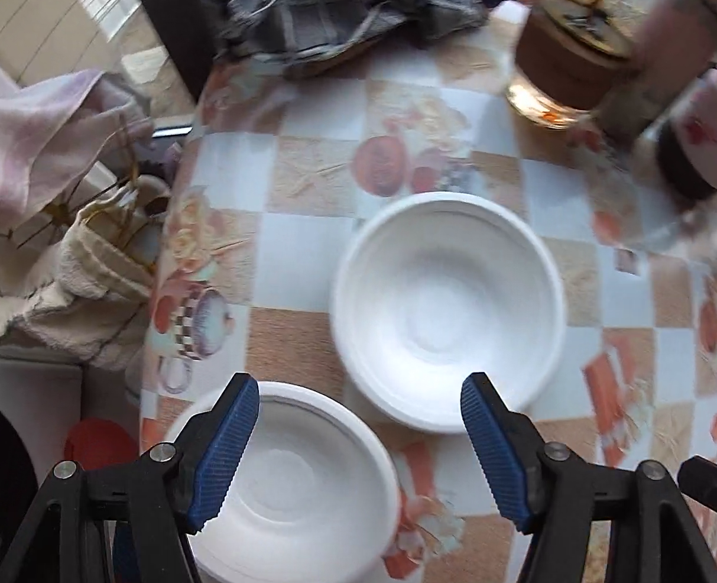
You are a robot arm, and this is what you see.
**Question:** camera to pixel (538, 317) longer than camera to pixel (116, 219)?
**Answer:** No.

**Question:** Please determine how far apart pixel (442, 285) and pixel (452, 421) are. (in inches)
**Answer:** 3.3

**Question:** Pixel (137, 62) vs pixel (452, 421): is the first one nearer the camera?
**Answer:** No.

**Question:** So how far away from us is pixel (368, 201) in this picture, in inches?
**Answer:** 9.1

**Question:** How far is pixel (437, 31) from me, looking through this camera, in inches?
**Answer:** 9.3

